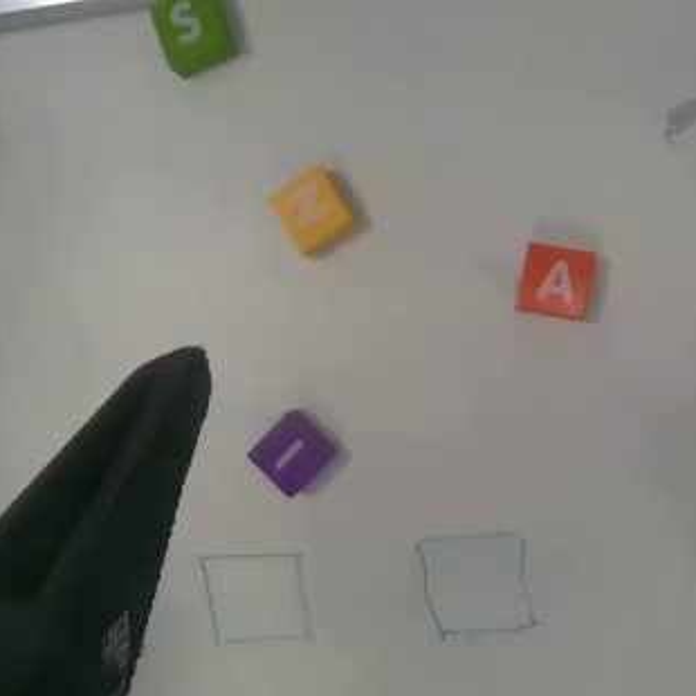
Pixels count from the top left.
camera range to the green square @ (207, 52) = 33.0 cm
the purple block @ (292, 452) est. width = 3.2 cm
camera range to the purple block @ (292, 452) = 33.9 cm
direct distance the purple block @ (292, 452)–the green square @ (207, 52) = 18.6 cm
